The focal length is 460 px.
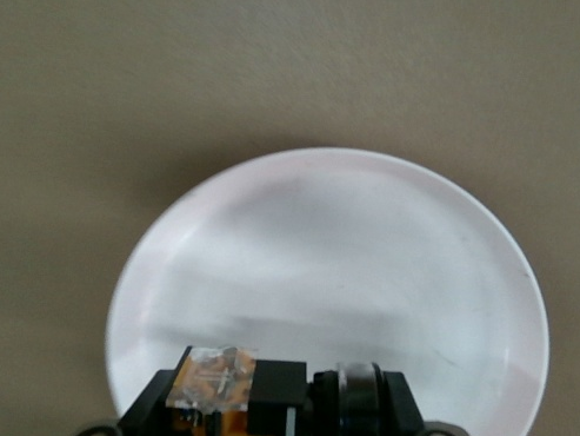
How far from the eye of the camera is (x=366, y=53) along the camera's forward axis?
180mm

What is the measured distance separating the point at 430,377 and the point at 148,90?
176 millimetres

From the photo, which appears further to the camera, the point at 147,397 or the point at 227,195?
the point at 227,195

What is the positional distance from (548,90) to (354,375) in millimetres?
138

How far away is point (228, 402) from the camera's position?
128 millimetres

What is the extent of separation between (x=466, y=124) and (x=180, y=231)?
12.5 cm

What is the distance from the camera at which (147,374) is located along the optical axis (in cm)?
20.5

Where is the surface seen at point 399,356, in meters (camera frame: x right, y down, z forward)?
(0.050, 0.063, 0.205)

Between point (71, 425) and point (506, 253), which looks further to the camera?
point (71, 425)

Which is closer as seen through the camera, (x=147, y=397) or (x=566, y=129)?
(x=147, y=397)

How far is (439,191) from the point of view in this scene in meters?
0.18

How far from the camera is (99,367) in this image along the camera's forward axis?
21.6 cm

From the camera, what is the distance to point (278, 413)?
12.6 centimetres

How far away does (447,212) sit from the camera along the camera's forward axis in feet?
0.60

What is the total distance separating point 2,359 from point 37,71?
0.13 metres

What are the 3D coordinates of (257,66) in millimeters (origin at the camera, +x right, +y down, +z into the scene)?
(-13, -60, 184)

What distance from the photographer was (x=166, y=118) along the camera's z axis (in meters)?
0.19

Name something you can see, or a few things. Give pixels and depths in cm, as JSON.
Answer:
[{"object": "orange switch", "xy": [242, 424], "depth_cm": 12.8}]
